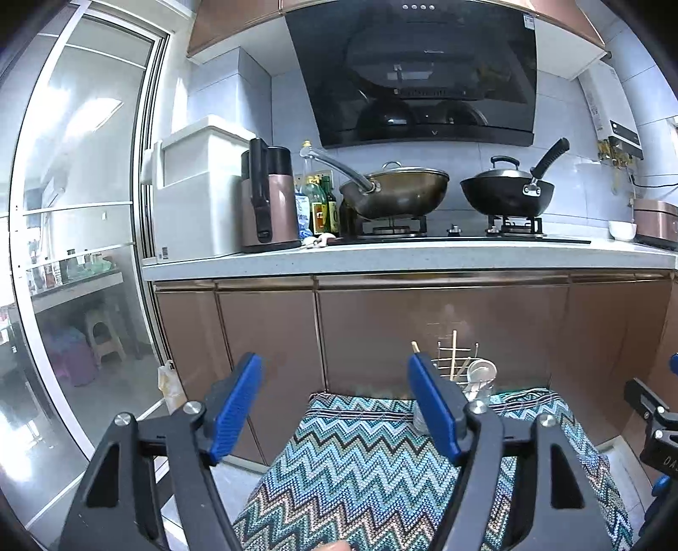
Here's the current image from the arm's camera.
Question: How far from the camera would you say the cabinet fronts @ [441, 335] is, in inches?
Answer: Roughly 19.1 in

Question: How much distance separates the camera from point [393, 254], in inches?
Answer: Roughly 18.3 in

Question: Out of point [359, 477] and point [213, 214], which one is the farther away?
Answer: Point [213, 214]

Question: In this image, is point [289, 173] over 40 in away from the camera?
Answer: No

